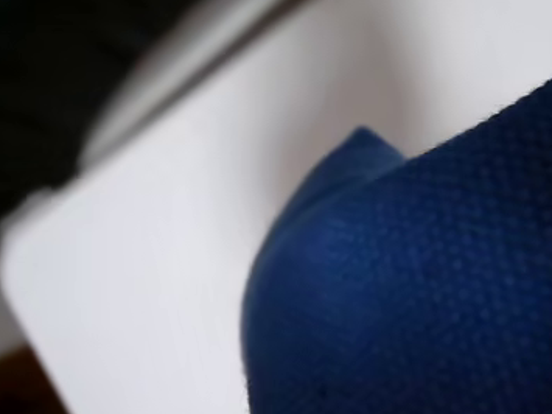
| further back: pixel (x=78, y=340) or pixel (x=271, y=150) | Pixel (x=78, y=340). |
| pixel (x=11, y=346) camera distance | 29.6 inches. |
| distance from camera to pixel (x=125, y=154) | 11.8 inches. |
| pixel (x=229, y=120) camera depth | 10.7 inches. |
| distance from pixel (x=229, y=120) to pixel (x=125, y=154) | 2.6 inches. |
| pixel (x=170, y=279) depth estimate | 11.9 inches. |
